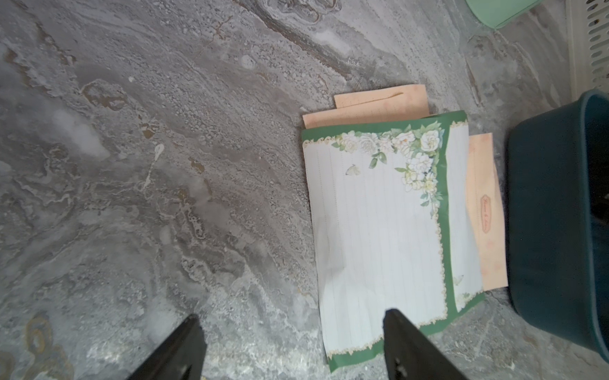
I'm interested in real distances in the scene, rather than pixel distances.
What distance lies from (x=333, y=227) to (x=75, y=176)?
162 millimetres

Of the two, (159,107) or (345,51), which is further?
(345,51)

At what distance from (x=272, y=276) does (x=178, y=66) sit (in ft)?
0.49

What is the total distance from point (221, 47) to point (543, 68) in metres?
0.44

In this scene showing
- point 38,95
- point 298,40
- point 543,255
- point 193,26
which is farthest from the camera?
point 543,255

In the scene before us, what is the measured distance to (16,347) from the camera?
11.1 centimetres

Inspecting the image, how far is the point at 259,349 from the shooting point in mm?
157

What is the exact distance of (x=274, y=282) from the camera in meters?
0.17

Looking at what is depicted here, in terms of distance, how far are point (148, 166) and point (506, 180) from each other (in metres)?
0.36

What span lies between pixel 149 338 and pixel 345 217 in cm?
14.3

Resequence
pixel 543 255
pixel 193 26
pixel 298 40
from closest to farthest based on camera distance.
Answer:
pixel 193 26 < pixel 298 40 < pixel 543 255

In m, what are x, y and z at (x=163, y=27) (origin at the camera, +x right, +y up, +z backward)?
(-0.094, 0.101, -0.150)

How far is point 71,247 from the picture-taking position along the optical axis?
12.2 centimetres

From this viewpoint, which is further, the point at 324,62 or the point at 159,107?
the point at 324,62

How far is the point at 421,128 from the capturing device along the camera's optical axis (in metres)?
0.19

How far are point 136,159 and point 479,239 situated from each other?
286 mm

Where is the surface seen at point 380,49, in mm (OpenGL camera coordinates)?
(71, 125, -224)

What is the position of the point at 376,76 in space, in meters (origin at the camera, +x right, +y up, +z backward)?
(0.066, 0.099, -0.220)

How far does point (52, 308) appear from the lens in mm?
117

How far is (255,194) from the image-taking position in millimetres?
165

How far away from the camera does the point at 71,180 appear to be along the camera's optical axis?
0.12m

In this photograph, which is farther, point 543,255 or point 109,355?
point 543,255

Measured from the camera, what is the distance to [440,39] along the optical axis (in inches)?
10.27
